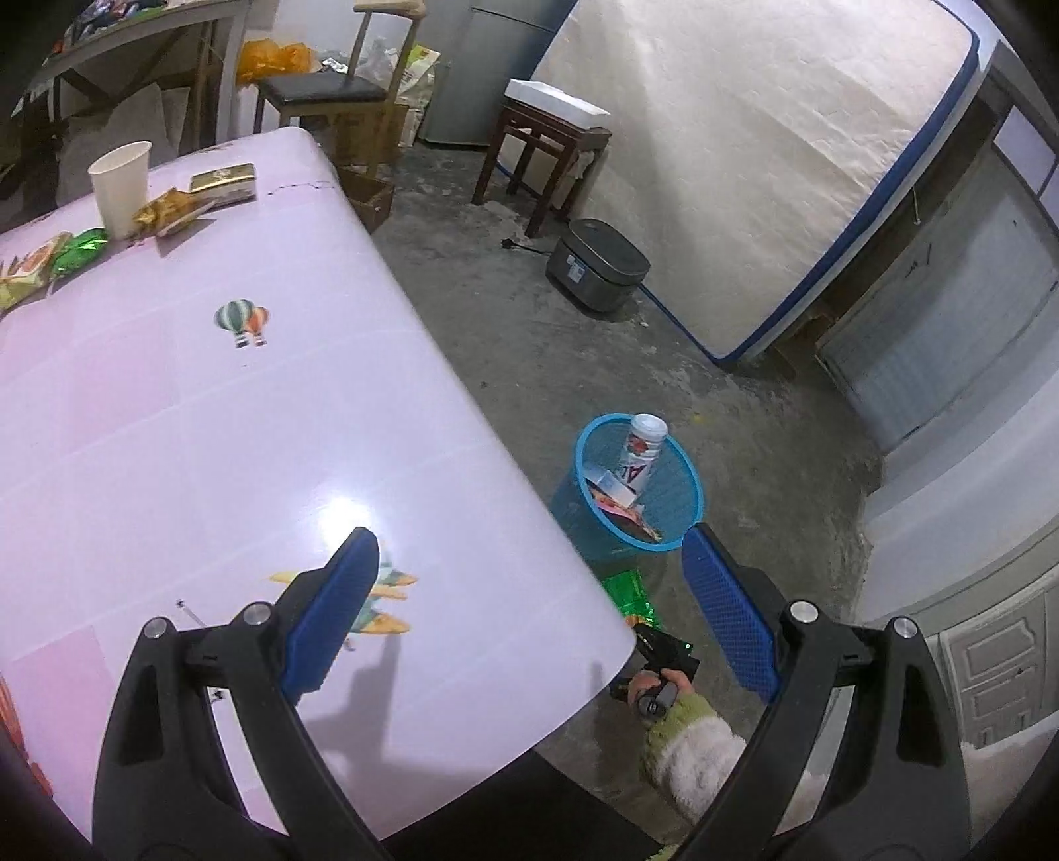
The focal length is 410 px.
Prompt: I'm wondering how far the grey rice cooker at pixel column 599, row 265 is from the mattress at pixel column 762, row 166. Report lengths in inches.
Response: 26.4

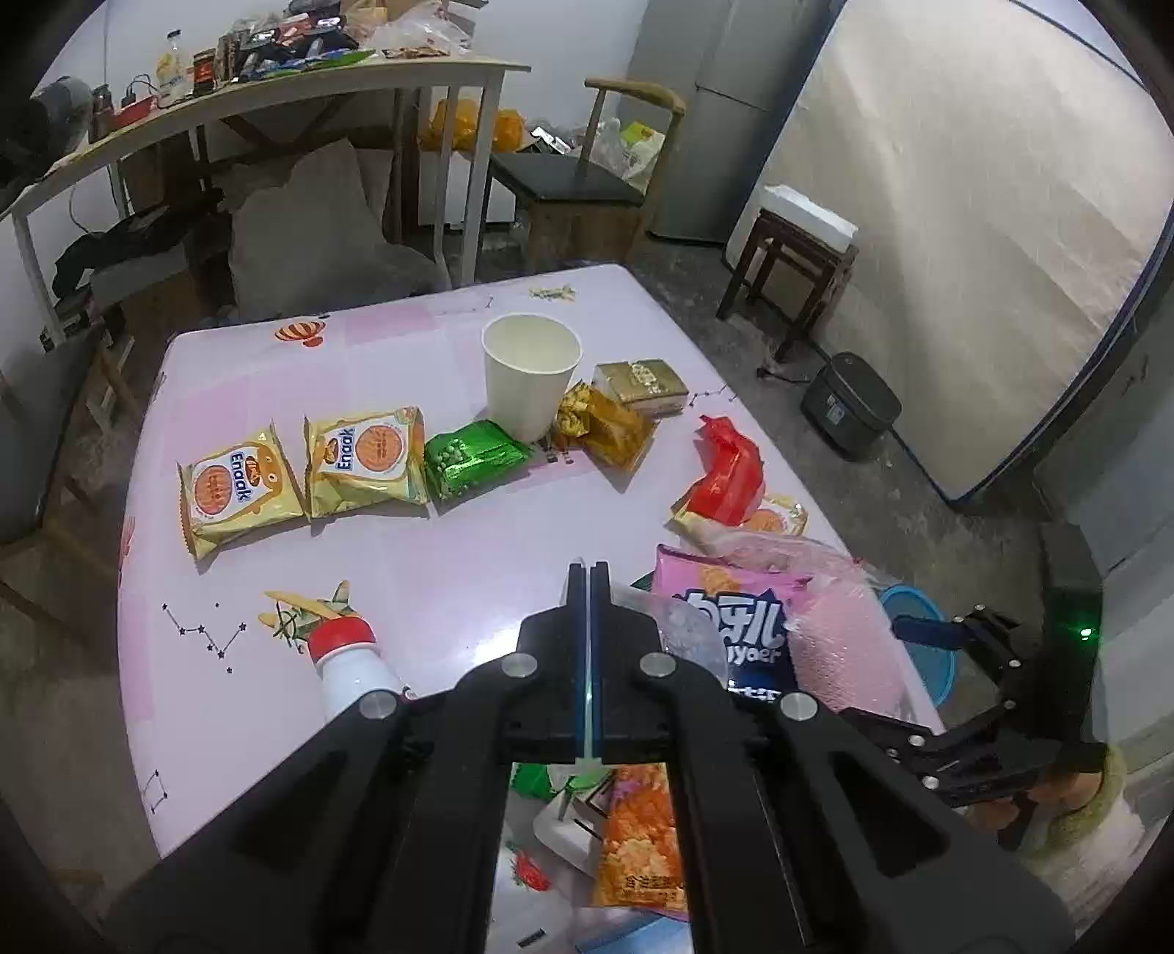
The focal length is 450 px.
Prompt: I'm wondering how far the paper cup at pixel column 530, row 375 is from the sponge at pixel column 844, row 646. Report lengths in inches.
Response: 9.8

